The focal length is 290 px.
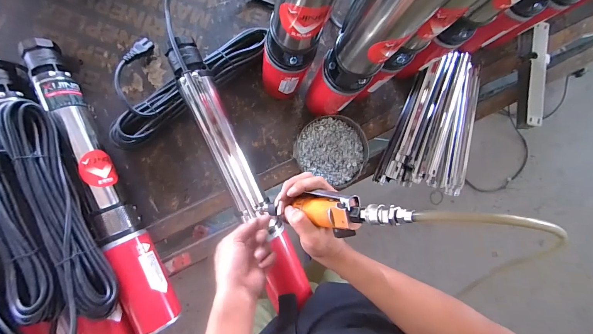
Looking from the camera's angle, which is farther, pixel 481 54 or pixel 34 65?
pixel 481 54

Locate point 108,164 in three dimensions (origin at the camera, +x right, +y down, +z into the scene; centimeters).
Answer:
(-32.7, -0.5, 51.4)

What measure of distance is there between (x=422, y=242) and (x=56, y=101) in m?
1.55

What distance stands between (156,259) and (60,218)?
0.16 metres

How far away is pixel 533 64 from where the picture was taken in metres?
0.67

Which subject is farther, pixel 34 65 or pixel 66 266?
pixel 34 65

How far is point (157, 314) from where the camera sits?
0.49 m

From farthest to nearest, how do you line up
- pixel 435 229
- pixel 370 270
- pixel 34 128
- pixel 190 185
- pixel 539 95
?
pixel 435 229, pixel 539 95, pixel 190 185, pixel 34 128, pixel 370 270

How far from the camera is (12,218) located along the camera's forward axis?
0.44 m

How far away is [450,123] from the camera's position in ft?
2.01

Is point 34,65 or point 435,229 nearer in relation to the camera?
point 34,65

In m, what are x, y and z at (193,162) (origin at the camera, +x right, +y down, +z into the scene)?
(-0.202, -0.009, 0.578)

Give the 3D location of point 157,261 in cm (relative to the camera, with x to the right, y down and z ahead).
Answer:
(-24.3, 16.5, 51.6)

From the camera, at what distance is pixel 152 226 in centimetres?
56.0

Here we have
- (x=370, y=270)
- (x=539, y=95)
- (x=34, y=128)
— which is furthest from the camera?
(x=539, y=95)

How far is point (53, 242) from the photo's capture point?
425 mm

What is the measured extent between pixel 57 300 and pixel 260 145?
0.40 m

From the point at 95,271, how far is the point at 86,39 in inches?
16.66

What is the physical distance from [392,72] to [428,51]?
12.1 cm

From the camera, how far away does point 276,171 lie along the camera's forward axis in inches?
23.52

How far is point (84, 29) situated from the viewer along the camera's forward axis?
1.814 feet

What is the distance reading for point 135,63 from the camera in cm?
56.5

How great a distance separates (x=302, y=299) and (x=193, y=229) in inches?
37.14
